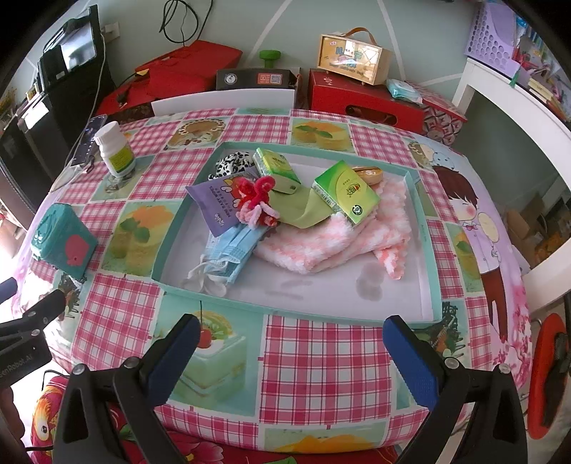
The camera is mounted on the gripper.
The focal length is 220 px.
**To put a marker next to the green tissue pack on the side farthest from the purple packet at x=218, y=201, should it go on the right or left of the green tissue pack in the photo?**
right

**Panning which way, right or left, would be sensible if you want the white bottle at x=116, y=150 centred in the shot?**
left

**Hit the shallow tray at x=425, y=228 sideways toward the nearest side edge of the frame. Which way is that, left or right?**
right

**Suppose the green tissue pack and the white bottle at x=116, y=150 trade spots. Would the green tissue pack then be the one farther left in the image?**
yes

